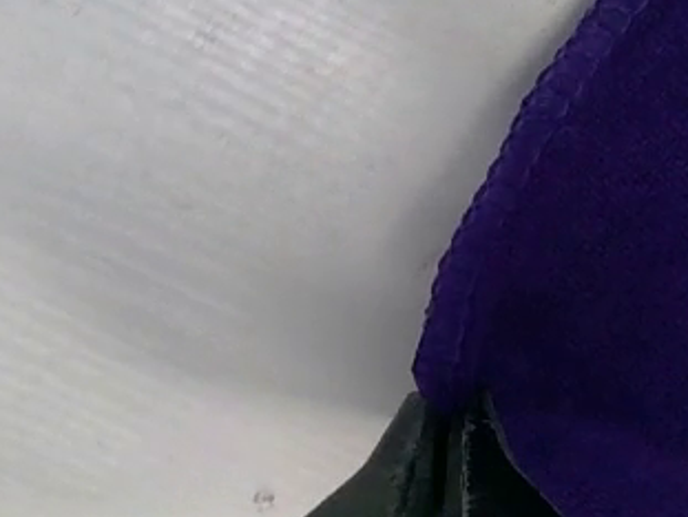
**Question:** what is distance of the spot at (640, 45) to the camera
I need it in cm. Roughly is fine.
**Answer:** Around 12cm

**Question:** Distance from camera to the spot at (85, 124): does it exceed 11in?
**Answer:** No

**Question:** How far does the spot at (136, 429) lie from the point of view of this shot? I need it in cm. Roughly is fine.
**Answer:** Around 16cm

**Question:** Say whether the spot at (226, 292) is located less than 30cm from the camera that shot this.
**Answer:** Yes

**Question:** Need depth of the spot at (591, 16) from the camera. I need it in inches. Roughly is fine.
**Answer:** Around 5in

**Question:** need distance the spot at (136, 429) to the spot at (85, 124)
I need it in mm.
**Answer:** Around 57mm

